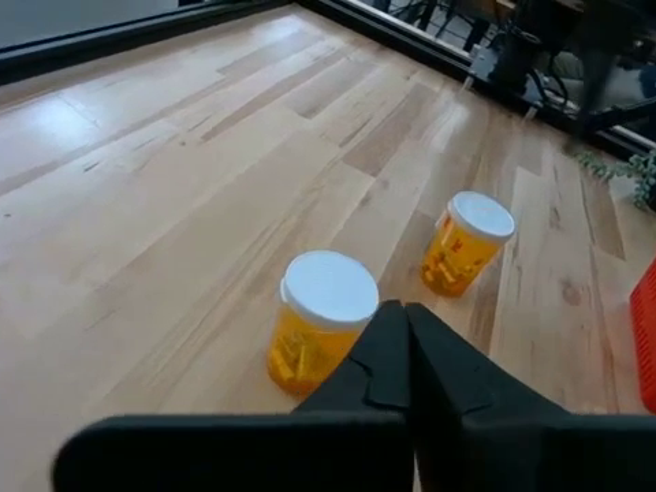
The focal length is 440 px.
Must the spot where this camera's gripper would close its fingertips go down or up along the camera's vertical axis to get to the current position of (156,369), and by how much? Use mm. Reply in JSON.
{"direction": "down", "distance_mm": 41}

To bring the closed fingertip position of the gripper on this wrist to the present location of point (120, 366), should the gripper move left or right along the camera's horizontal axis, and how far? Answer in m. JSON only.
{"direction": "left", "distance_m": 0.119}

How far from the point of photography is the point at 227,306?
0.865ft

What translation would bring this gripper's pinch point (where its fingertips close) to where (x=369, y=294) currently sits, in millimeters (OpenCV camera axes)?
(0, 3, 99)

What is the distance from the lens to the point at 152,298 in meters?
0.255

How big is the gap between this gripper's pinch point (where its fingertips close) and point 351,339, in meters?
0.099

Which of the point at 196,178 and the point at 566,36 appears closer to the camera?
the point at 196,178

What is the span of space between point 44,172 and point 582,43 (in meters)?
0.345

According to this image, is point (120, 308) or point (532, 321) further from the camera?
point (532, 321)

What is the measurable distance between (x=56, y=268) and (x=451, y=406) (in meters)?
0.251

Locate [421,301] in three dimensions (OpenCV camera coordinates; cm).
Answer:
(6.7, 3.9, 30.8)

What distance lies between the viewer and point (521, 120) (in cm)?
64.5

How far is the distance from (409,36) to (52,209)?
0.636 metres

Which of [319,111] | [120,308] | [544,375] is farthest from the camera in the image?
[319,111]

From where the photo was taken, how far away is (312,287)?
0.201 metres

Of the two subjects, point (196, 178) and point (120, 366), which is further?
point (196, 178)

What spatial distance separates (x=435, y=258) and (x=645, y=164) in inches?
17.11

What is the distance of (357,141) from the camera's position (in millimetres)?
451

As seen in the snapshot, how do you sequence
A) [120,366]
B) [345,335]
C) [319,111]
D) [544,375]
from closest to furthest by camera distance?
[345,335] < [120,366] < [544,375] < [319,111]

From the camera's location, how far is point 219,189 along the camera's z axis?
338 mm

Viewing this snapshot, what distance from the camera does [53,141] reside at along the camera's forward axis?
0.327 m

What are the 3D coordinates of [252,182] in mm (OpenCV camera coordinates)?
(-58, -50, 355)

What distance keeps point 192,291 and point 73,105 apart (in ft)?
0.673

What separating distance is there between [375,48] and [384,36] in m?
0.048

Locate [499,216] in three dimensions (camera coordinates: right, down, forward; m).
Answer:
(0.117, -0.020, 0.293)

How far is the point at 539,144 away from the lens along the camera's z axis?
59.7 cm

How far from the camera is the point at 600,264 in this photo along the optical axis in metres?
0.411
